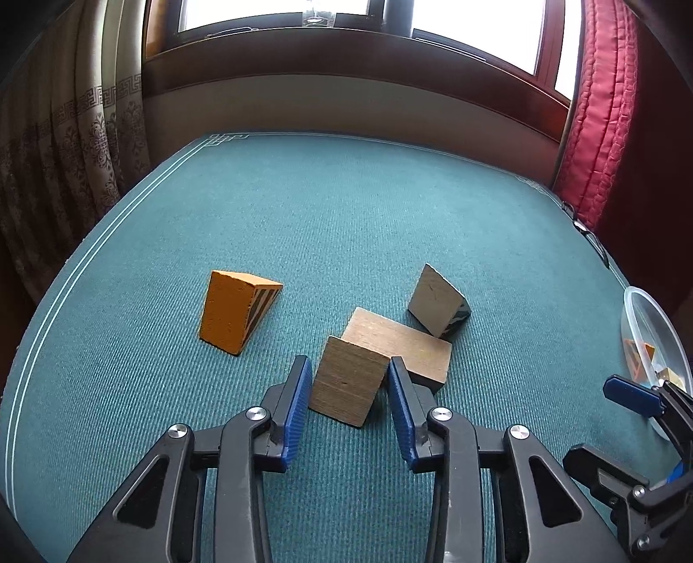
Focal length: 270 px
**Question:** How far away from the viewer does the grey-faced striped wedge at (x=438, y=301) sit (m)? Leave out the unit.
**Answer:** 0.146

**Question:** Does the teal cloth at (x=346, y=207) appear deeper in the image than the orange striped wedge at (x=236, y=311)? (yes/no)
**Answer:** yes

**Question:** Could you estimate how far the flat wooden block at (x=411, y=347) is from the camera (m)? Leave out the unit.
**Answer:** 0.136

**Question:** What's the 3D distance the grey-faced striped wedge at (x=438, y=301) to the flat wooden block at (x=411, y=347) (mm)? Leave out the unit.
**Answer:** 31

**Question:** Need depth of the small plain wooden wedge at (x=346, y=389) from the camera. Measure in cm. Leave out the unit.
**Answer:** 11.7

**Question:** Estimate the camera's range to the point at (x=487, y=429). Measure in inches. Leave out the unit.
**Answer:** 2.8

